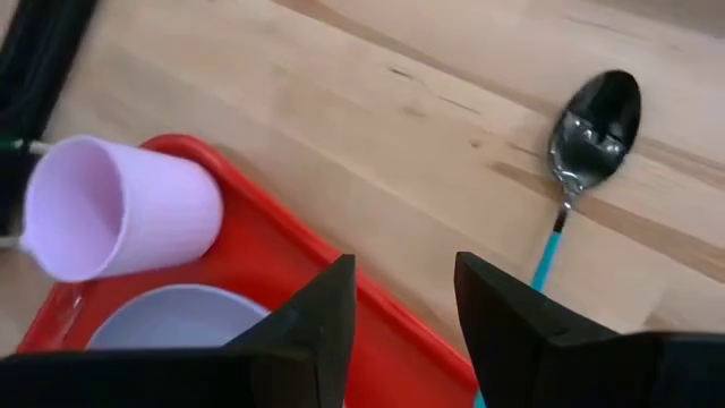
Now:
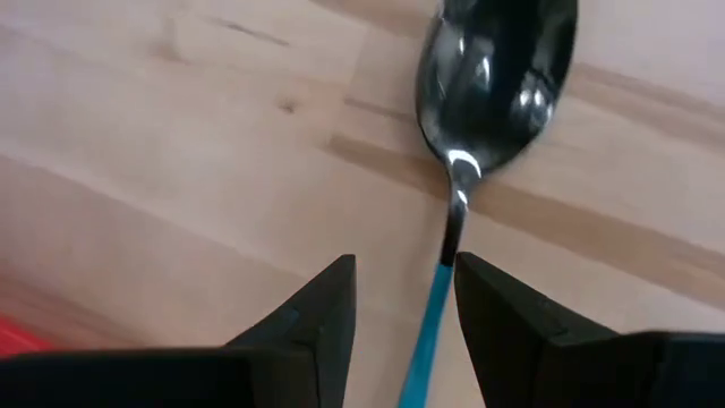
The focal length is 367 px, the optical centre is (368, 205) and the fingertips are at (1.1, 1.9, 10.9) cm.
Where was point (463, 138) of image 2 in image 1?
[574, 169]
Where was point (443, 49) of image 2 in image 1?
[567, 123]
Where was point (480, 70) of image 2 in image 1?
[586, 135]
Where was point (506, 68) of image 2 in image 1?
[600, 135]
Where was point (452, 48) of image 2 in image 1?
[572, 123]
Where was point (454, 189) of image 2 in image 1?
[565, 197]
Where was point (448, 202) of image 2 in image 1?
[560, 203]
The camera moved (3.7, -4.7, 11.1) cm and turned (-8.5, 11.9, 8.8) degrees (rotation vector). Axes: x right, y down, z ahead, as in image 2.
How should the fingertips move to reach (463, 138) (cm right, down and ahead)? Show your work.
Match in image 1: (574, 169)
Lens distortion: small
With the camera's turn undone = (574, 169) rotated by (8.5, -11.9, -8.8) degrees = (476, 94)
Shift in y = 94 - 138 = -44 px
Pixels from centre = 94 - 205 = -111 px
Depth = (focal length * move down - pixels from centre * move ahead) / shift = (367 * (-4.7) - (-111) * 11.1) / (-44) = (-1724.9 - (-1232.1)) / (-44) = -492.8 / (-44) = 11.2 cm
Right of the camera = (x - centre x) * depth / focal length = (463 - 368) * 11.2 / 367 = 2.9 cm
Down from the camera = (y - centre y) * depth / focal length = (138 - 205) * 11.2 / 367 = -2.0 cm
From the fingertips = (right, down, depth) - fingertips = (2.9, -2.0, 11.2) - (1.1, 1.9, 10.9) = (1.8, -3.9, 0.3) cm
If I closed now, would that point be between the fingertips? no
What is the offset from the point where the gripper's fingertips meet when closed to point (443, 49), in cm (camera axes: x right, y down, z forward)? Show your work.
Match in image 1: (567, 123)
Lens distortion: small, but the shift is too small to rely on once the turn is undone
Estimated depth ~ 10.3 cm
Right of the camera = (x - centre x) * depth / focal length = (443 - 368) * 10.3 / 367 = 2.1 cm
Down from the camera = (y - centre y) * depth / focal length = (49 - 205) * 10.3 / 367 = -4.4 cm
From the fingertips = (right, down, depth) - fingertips = (2.1, -4.4, 10.3) - (1.1, 1.9, 10.9) = (1.0, -6.3, -0.6) cm
If I closed now, would that point be between the fingertips? no
